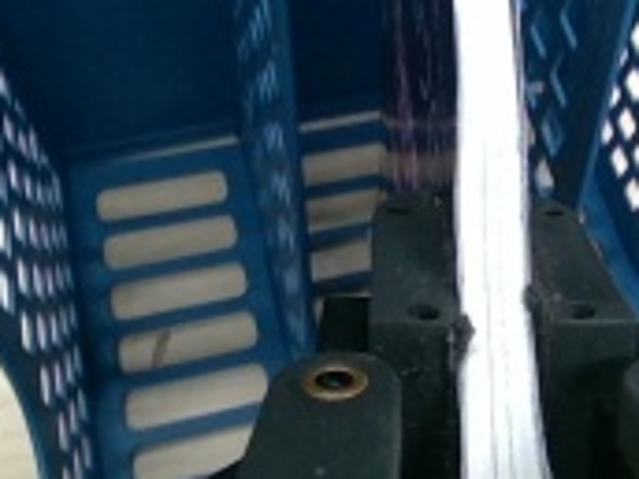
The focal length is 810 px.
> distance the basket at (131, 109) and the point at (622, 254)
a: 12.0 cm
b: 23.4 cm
b
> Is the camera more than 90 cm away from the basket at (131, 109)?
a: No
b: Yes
a
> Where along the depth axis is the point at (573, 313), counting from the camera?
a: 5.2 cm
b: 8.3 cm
b
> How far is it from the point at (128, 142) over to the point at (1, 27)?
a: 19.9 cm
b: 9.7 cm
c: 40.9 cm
b
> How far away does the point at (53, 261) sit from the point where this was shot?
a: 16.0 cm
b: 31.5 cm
b
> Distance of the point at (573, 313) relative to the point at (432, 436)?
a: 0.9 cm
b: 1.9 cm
b
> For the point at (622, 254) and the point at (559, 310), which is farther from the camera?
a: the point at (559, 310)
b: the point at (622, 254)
b
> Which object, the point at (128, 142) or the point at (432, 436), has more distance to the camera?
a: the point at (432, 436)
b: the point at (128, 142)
b
